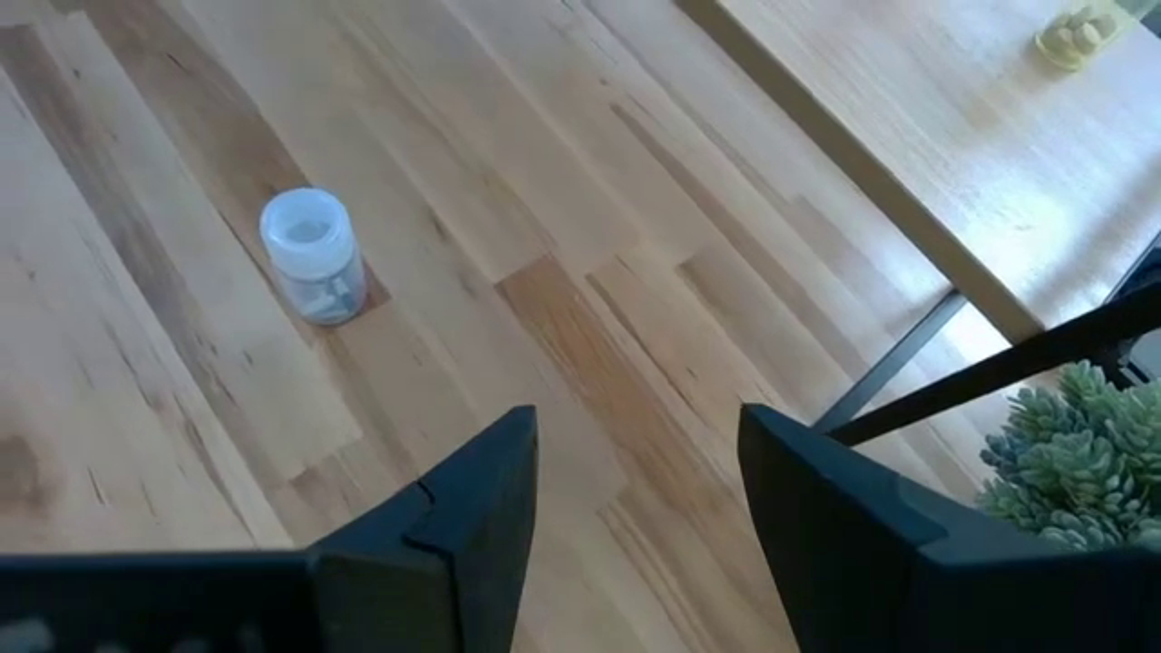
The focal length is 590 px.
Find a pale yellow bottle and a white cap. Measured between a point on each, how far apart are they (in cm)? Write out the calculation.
Pale yellow bottle: at (1082, 29), depth ≈ 22.3 cm
White cap: at (309, 236), depth ≈ 22.4 cm
Gap across the image ≈ 30.5 cm
Depth gap = 22.4 - 22.3 = 0.1 cm
Straight-line distance = √(gap across the image² + depth gap²) = √(30.5² + 0.1²) = 30.5 cm
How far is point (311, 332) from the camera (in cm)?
26.5
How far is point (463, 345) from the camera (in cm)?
28.0
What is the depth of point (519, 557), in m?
0.09
